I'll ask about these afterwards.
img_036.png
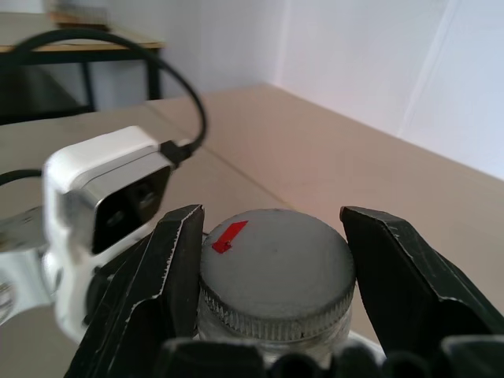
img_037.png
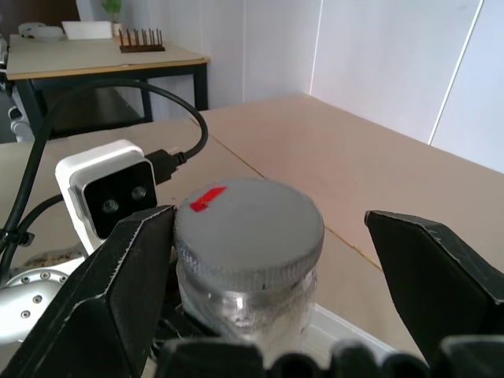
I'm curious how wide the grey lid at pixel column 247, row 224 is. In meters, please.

0.043 m

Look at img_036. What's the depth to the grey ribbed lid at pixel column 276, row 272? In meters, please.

0.085 m

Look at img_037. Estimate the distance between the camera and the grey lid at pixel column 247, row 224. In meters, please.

0.094 m

